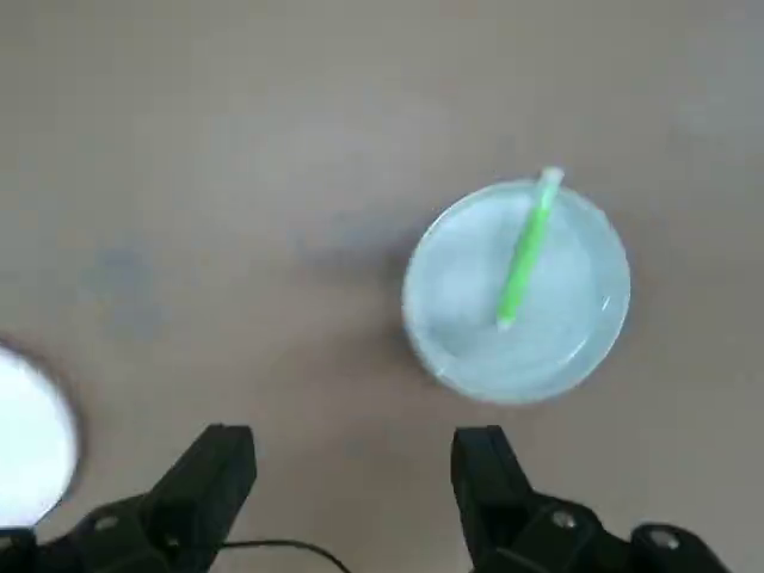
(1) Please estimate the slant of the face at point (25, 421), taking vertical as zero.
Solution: Approximately 87°
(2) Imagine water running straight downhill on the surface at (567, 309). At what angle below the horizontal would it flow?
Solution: Approximately 3°
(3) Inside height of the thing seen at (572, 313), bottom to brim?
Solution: Approximately 1.4 centimetres
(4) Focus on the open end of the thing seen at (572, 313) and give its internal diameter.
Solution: Approximately 17.6 centimetres
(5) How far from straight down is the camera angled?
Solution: Approximately 9°
